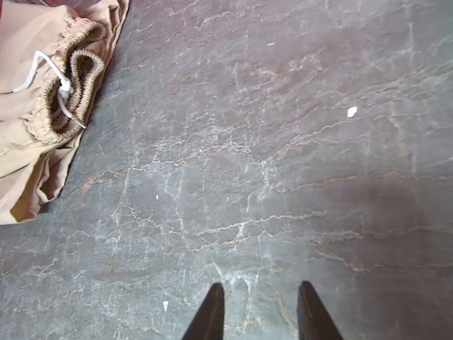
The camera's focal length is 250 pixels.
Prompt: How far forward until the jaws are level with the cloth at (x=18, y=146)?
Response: About 21.7 cm.

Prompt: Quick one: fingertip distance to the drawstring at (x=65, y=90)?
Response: About 33.3 cm.

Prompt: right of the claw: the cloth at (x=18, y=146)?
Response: No.

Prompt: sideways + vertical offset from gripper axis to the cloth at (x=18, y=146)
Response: Left: 28.6 cm; down: 4.2 cm.

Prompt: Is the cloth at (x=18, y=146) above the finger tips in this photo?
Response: Yes.

